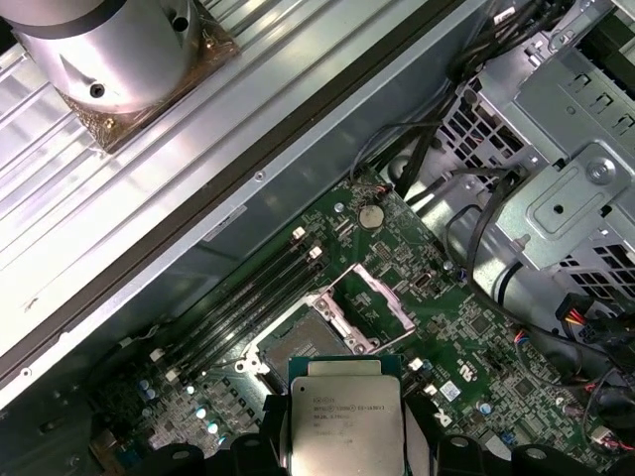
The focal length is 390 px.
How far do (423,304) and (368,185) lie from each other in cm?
10.7

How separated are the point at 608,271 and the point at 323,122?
0.234m

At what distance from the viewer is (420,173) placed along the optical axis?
34.8 cm

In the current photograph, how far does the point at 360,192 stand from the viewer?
0.330 metres

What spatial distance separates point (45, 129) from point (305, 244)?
0.287m

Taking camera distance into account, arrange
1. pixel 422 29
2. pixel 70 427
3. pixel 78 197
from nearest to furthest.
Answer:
1. pixel 422 29
2. pixel 70 427
3. pixel 78 197

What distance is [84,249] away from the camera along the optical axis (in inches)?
14.20

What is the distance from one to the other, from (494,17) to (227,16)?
258 mm

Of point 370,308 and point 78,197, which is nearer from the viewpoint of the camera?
point 370,308

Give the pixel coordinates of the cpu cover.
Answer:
[369, 297]

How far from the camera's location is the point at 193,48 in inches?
14.06

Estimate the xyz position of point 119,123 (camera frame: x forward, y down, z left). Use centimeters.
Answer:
(36.4, -11.2, 18.5)

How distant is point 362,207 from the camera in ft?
1.058

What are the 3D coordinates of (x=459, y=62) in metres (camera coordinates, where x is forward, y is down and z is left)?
(0.271, -0.126, -0.099)

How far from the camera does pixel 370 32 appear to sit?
1.209 ft

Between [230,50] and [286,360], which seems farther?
[230,50]

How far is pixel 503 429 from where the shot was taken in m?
0.303

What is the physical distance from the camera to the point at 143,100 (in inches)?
13.96
